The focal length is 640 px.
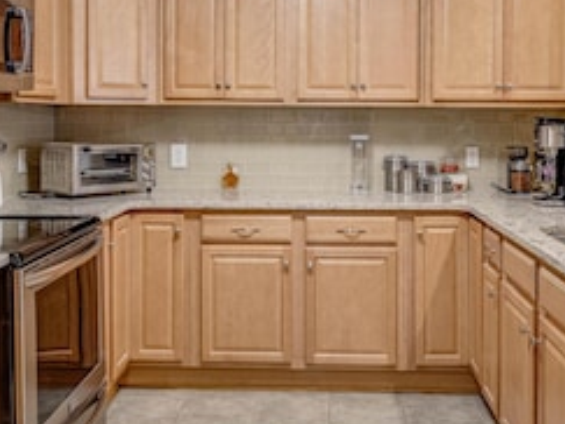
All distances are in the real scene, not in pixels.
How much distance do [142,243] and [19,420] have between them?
1265mm

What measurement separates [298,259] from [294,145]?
81 cm

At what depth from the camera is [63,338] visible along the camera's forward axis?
7.40 ft

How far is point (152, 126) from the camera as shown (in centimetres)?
368

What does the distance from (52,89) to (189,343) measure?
1390 millimetres

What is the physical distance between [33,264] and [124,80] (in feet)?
4.83

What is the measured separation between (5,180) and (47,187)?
0.67ft

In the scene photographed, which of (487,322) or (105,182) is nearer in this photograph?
(487,322)

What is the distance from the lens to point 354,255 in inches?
124

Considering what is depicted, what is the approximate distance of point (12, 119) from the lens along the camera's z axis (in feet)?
10.5

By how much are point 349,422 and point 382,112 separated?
166 cm

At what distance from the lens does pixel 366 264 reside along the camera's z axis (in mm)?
3151

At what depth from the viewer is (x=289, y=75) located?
10.9 feet

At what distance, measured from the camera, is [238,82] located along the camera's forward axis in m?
3.35

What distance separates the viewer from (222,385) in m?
3.32

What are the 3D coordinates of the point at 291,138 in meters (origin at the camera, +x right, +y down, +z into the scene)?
(0.06, -0.44, 3.68)

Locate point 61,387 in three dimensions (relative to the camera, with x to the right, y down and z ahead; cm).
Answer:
(-74, 57, 227)

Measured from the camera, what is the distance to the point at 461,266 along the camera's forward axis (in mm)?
3106

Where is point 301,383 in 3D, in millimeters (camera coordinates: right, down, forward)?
(102, 824, 3295)
